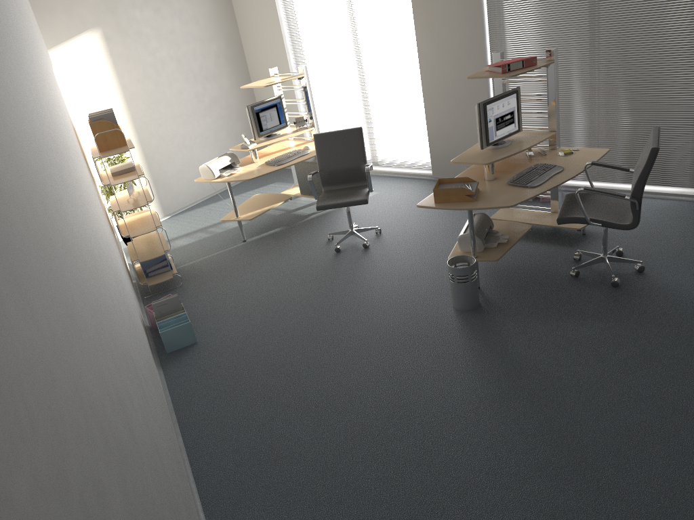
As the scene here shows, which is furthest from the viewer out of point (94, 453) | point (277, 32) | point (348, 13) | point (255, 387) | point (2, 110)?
point (277, 32)

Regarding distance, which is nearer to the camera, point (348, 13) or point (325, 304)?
point (325, 304)

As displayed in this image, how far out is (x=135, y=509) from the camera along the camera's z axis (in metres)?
1.30

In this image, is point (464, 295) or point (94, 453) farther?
point (464, 295)

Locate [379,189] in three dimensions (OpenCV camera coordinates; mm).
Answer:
(387, -851, 7225)

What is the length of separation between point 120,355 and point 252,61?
6797mm

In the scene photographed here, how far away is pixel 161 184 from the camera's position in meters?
7.56

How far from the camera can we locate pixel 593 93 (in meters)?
5.67

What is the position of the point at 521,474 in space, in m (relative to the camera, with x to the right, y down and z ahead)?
(0.89, 1.09, 3.05)

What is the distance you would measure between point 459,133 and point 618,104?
1.69m

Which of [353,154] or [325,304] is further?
[353,154]

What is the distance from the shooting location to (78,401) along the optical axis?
1.11 m

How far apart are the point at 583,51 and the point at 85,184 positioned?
14.6 ft

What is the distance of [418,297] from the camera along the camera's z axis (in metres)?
4.79

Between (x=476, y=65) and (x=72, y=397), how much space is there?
19.3ft

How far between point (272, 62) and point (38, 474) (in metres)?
7.86

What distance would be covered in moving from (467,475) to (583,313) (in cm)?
168

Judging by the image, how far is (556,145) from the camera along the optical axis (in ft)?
16.9

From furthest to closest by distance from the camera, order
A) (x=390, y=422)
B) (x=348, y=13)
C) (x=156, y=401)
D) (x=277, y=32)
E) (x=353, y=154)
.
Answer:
(x=277, y=32), (x=348, y=13), (x=353, y=154), (x=390, y=422), (x=156, y=401)

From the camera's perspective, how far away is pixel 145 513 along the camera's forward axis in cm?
141

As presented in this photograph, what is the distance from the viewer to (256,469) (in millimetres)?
3410

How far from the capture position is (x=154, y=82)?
7268mm

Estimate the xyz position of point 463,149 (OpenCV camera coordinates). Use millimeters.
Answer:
(1312, -1236, 6743)
